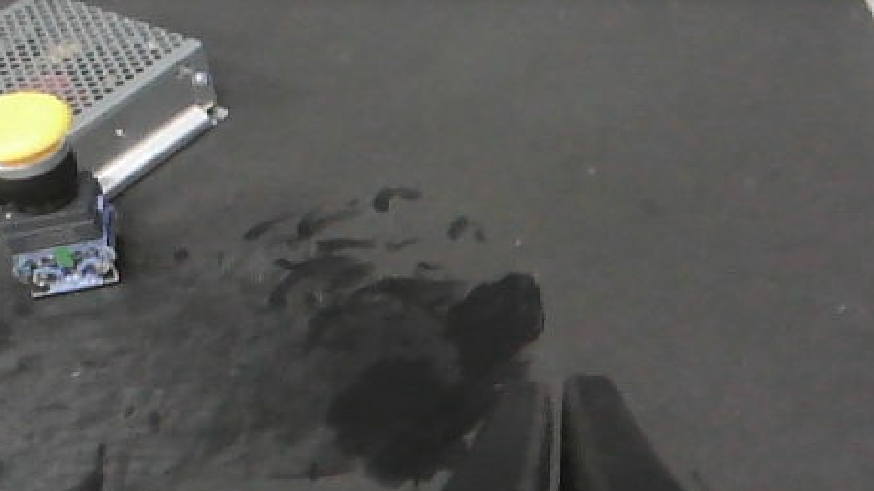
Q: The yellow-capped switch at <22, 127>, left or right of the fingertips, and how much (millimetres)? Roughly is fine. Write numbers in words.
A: Left one hundred eighty-nine millimetres
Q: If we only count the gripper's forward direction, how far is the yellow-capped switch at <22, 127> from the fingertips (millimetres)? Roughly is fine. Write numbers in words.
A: Two hundred thirty-three millimetres
